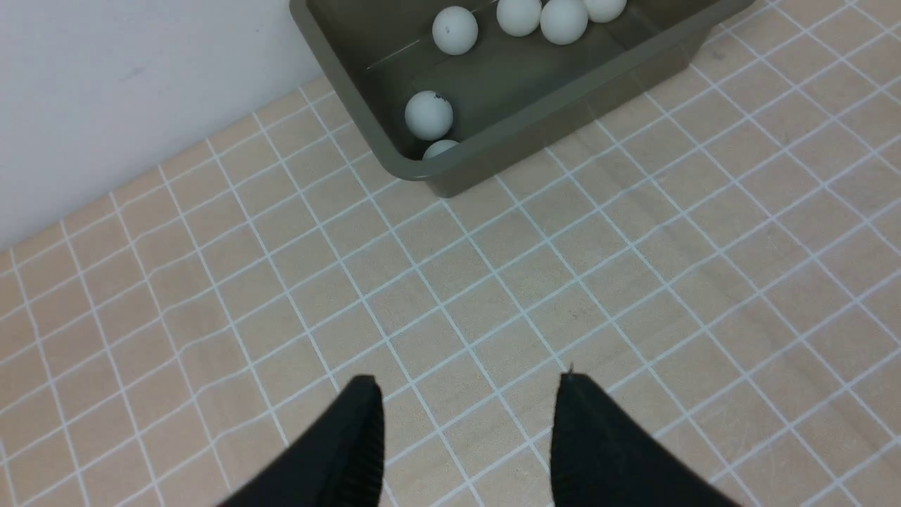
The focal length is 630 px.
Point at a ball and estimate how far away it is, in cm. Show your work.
Position in the image: (455, 27)
Edge pixels: (432, 30), (477, 30)
Apparent span = 477 − 432 = 45 px
Physical span ≈ 3.9 cm
Distance from the camera = focal length × physical span / apparent span = 630 × 3.9 / 45 = 54.6 cm
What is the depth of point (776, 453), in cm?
40.1
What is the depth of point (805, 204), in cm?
47.0
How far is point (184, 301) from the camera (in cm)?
50.9
